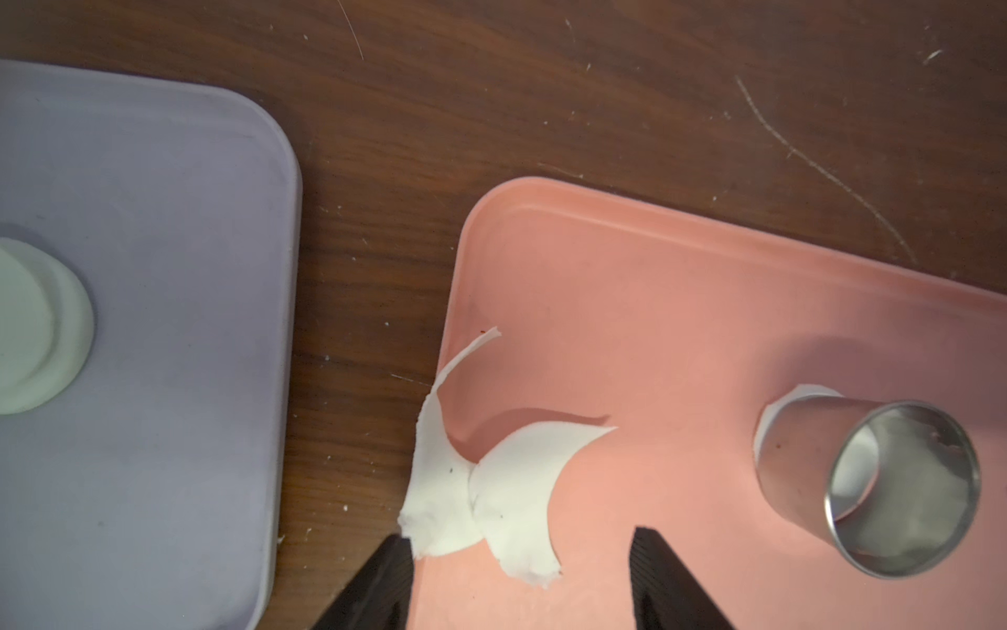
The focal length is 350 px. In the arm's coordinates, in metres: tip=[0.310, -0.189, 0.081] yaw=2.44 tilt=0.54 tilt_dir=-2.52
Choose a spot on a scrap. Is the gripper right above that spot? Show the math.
Scrap: pixel (490, 490)
Going straight down, the gripper lands at: (483, 467)
Gap right in the picture: about 0.003 m
Gap up in the picture: about -0.009 m
Picture right, in the arm's axes = (cos(yaw), sin(yaw)) = (cos(2.44), sin(2.44)) = (-0.764, 0.645)
Picture up, in the arm's axes = (-sin(yaw), cos(yaw)) = (-0.645, -0.764)
Move = gap right * picture right + gap up * picture up = 0.003 * (-0.764, 0.645) + (-0.009) * (-0.645, -0.764) = (0.004, 0.009) m
Target = tip + move = (0.310, -0.189) + (0.004, 0.009) = (0.314, -0.180) m
Length of the move = sqrt(0.004^2 + 0.009^2) = 0.010 m
Lined up (within 0.02 m)? 0.010 < 0.02, so yes
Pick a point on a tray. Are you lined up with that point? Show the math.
Tray: pixel (653, 328)
Going straight down, the gripper lands at: (483, 467)
Gap right in the picture: about 0.086 m
Gap up in the picture: about 0.058 m
Picture right, in the arm's axes = (cos(yaw), sin(yaw)) = (cos(2.44), sin(2.44)) = (-0.764, 0.645)
Picture up, in the arm's axes = (-sin(yaw), cos(yaw)) = (-0.645, -0.764)
Move = gap right * picture right + gap up * picture up = 0.086 * (-0.764, 0.645) + 0.058 * (-0.645, -0.764) = (-0.103, 0.011) m
Target = tip + move = (0.310, -0.189) + (-0.103, 0.011) = (0.207, -0.178) m
Length of the move = sqrt((-0.103)^2 + 0.011^2) = 0.104 m
Lined up (within 0.02 m)? 0.104 >= 0.02, so no
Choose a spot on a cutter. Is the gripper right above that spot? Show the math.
Cutter: pixel (796, 458)
Going straight down, the gripper lands at: (483, 467)
Gap right in the picture: about 0.144 m
Gap up in the picture: about 0.001 m
Picture right, in the arm's axes = (cos(yaw), sin(yaw)) = (cos(2.44), sin(2.44)) = (-0.764, 0.645)
Picture up, in the arm's axes = (-sin(yaw), cos(yaw)) = (-0.645, -0.764)
Move = gap right * picture right + gap up * picture up = 0.144 * (-0.764, 0.645) + 0.001 * (-0.645, -0.764) = (-0.111, 0.092) m
Target = tip + move = (0.310, -0.189) + (-0.111, 0.092) = (0.199, -0.097) m
Length of the move = sqrt((-0.111)^2 + 0.092^2) = 0.144 m
Lined up (within 0.02 m)? 0.144 >= 0.02, so no
